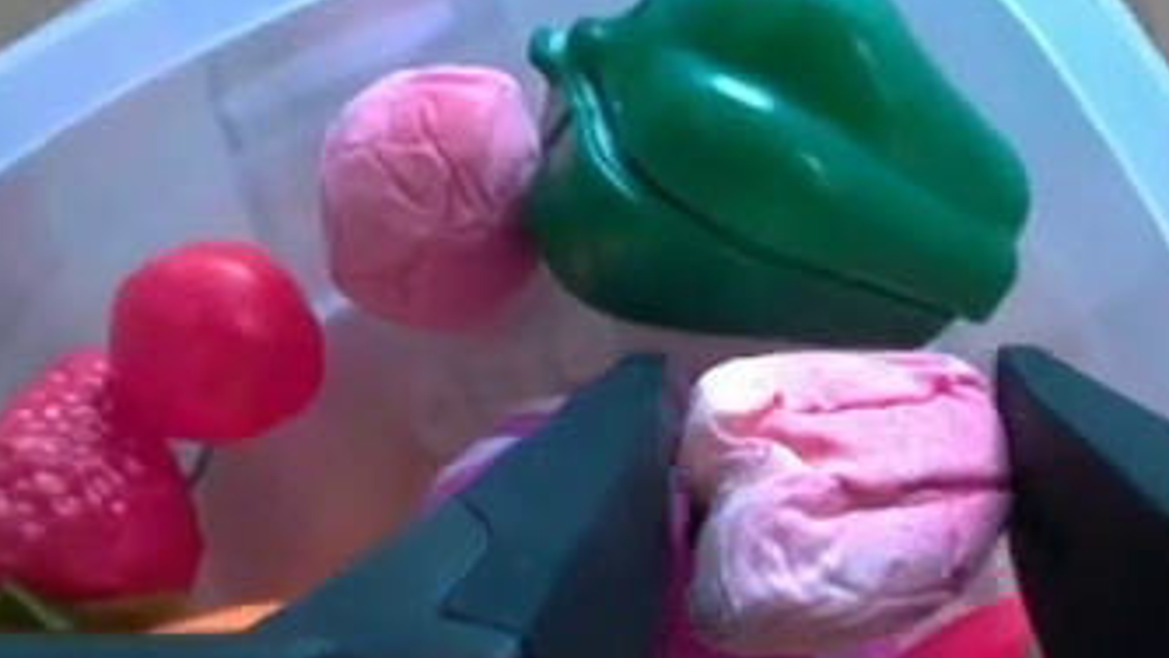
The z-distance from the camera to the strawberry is 5 inches.
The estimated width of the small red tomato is 1 inch.
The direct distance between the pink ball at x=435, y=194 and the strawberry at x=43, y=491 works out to 2 inches.
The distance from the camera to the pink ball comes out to 5 inches.
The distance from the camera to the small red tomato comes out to 5 inches.
